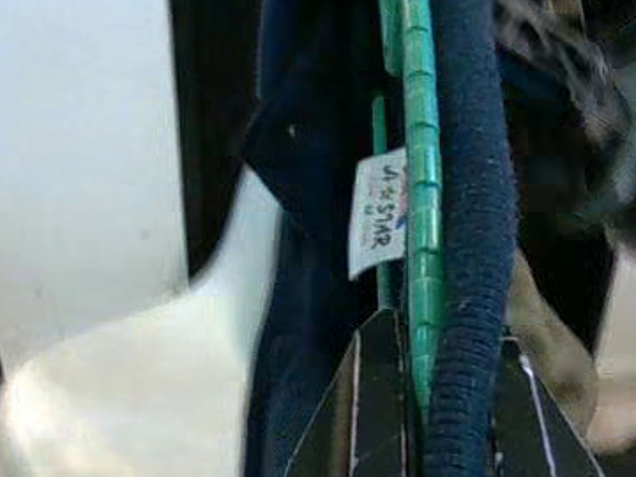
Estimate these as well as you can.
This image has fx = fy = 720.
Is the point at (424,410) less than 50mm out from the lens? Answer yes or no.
No.
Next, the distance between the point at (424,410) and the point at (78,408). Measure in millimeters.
937mm.
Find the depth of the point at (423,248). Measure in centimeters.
8.3cm.
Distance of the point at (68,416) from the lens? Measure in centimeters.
92.1cm.
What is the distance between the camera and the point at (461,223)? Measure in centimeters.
8.2cm.
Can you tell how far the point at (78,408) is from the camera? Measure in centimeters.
93.3cm.
